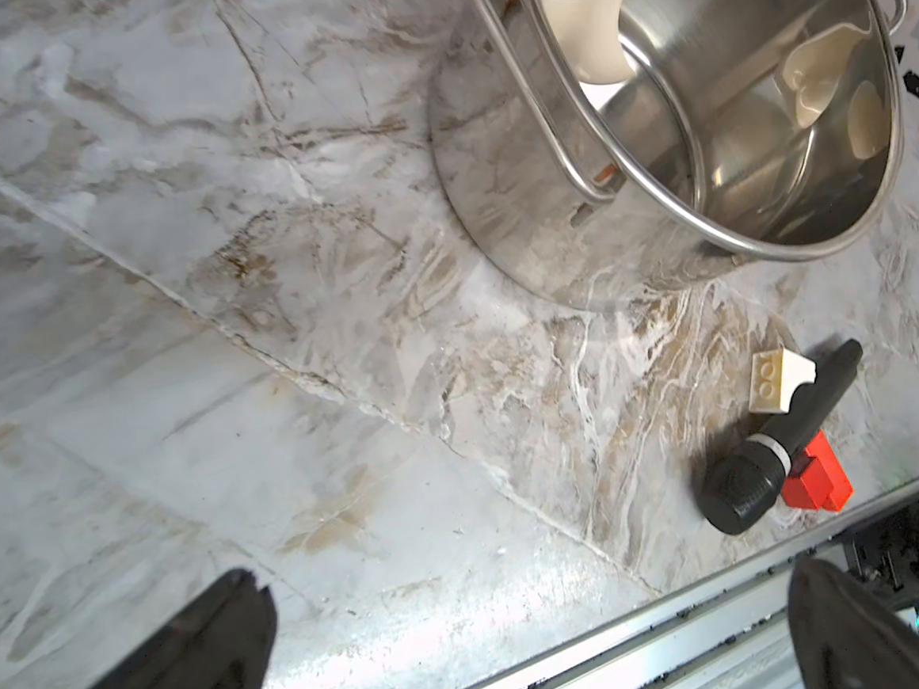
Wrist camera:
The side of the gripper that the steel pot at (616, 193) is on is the right.
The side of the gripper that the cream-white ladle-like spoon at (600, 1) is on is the right.
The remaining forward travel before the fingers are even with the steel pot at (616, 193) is seventeen centimetres.
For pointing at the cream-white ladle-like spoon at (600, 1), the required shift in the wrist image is up.
